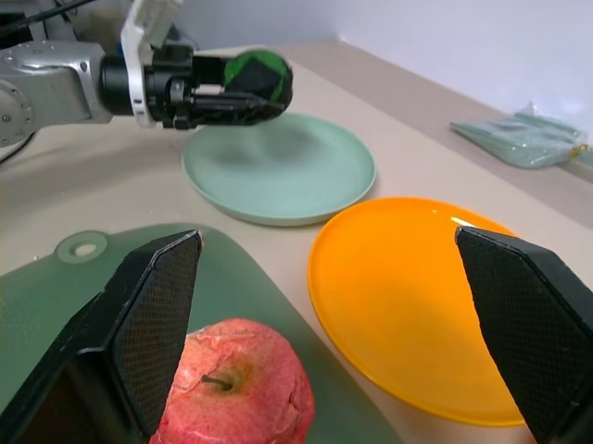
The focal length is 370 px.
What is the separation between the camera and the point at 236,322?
0.177 m

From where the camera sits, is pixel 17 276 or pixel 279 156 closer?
pixel 17 276

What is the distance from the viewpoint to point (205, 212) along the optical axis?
335 millimetres

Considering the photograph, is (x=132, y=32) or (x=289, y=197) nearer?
(x=132, y=32)

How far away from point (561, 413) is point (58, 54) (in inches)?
13.89

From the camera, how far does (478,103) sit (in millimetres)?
587

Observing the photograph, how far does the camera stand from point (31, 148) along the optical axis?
0.397m

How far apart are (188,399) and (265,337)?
0.042 meters

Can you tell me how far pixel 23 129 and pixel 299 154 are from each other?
0.259 m

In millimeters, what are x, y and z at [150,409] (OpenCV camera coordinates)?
(-26, 35, 67)

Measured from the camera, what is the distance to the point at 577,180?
43.0 centimetres

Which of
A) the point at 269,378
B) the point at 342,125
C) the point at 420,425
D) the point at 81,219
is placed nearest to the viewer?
the point at 269,378

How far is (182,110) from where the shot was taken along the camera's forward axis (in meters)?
0.297

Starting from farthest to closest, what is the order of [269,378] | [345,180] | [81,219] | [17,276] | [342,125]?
[342,125] → [345,180] → [81,219] → [17,276] → [269,378]

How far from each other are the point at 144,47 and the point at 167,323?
0.276 meters

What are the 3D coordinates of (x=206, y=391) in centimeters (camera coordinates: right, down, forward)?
(-3.6, 7.1, 15.1)

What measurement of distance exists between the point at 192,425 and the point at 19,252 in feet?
0.759

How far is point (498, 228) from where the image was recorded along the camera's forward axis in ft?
1.048

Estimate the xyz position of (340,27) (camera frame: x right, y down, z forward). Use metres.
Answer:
(0.096, -0.381, 0.713)

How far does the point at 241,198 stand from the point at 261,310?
0.416 ft

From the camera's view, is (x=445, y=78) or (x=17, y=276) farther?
(x=445, y=78)

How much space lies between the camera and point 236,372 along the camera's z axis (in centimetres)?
15.9

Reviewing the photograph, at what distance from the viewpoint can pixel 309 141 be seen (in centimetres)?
44.1
